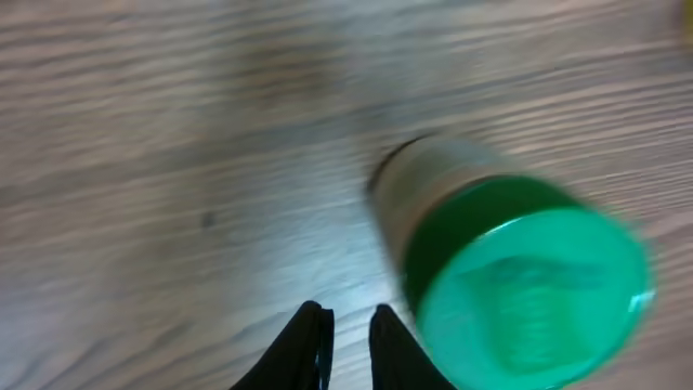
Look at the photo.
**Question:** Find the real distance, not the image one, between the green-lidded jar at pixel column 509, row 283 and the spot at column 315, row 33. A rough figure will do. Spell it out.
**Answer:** eleven centimetres

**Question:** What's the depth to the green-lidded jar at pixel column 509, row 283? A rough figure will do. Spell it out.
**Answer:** nine centimetres

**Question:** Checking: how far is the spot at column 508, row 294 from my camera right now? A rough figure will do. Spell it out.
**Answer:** nine centimetres

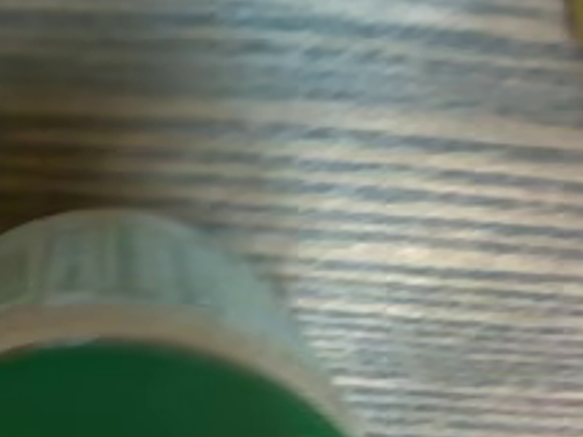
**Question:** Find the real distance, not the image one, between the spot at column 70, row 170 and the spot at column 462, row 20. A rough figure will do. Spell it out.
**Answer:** six centimetres

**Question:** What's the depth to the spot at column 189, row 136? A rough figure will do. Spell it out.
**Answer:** fourteen centimetres

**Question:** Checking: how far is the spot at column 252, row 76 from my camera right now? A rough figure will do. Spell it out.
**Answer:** fourteen centimetres

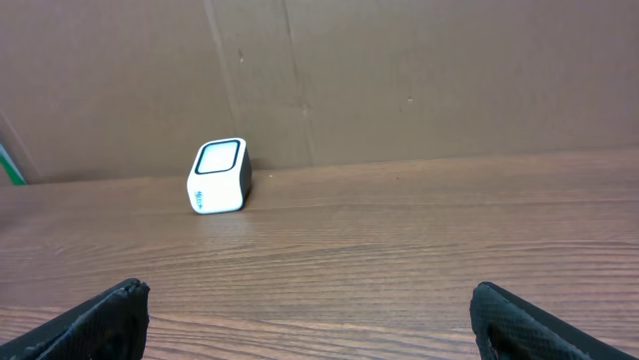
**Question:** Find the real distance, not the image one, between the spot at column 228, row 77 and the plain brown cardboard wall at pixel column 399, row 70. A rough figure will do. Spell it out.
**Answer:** thirty-two centimetres

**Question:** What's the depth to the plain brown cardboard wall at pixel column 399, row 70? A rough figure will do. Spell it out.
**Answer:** fifty-five centimetres

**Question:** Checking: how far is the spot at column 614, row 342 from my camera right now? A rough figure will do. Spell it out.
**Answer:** twenty-five centimetres

